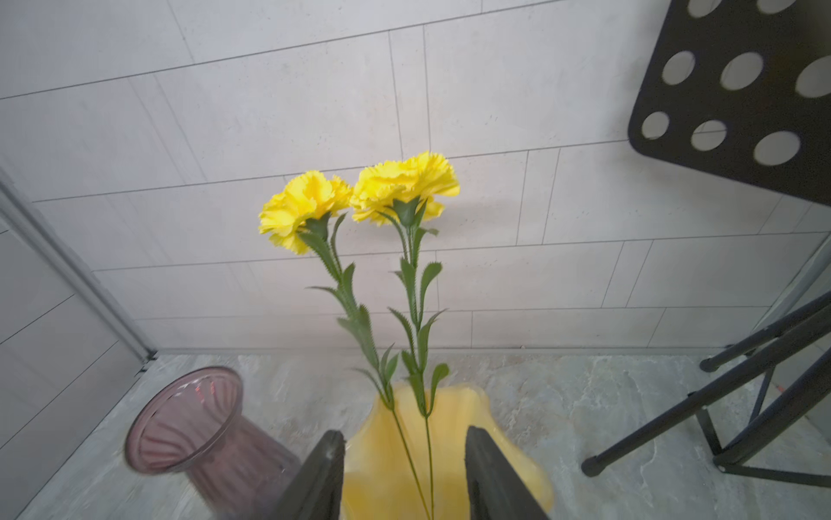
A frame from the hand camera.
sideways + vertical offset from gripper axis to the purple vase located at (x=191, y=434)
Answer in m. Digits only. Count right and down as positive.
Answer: -0.218, 0.182
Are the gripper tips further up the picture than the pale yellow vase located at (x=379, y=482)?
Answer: yep
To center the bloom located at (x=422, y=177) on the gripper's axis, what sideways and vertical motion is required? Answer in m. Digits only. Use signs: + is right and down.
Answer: 0.009, -0.054
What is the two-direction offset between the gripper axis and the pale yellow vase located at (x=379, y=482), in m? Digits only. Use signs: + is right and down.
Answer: -0.022, 0.150
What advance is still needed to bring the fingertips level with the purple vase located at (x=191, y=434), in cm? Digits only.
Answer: 12.9
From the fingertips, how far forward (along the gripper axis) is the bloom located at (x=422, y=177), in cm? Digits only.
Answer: 12.2
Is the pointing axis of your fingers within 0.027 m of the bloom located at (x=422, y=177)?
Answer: nope
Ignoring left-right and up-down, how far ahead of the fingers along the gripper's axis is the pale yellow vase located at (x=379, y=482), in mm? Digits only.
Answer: 70
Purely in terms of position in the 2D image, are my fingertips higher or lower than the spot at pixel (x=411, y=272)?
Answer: lower
